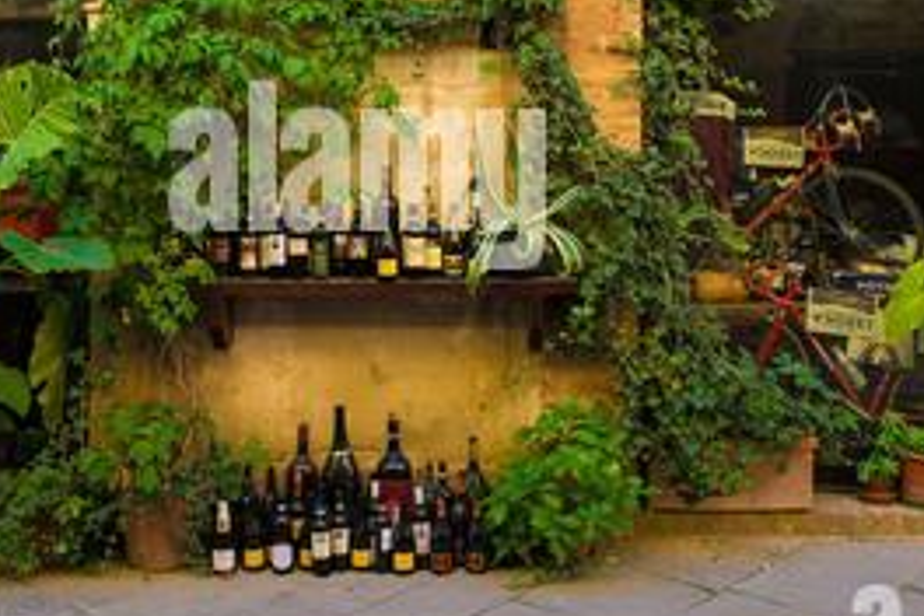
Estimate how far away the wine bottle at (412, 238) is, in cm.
551.2
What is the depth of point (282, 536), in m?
5.250
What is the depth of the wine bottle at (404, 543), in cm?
523.4
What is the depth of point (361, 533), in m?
5.285
